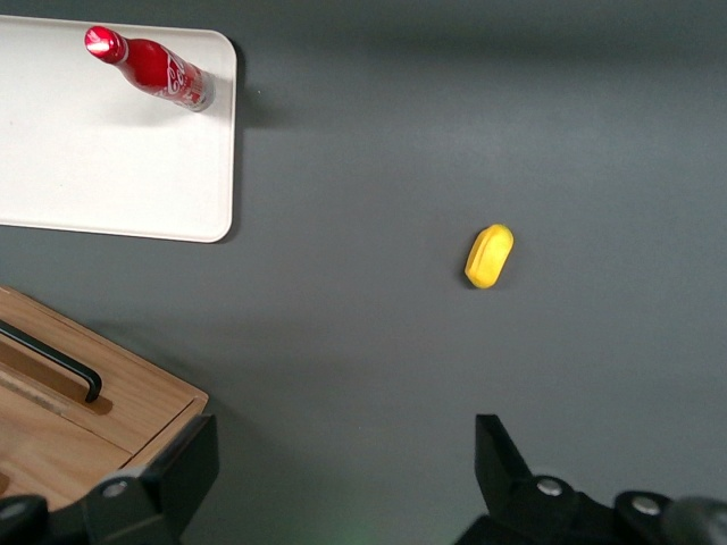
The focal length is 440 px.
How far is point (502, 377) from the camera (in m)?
0.606
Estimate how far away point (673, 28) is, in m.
0.524
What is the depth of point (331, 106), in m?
0.556
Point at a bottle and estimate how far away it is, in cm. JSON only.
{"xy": [152, 68], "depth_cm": 43.7}
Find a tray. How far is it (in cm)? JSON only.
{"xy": [102, 156], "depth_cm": 57.9}
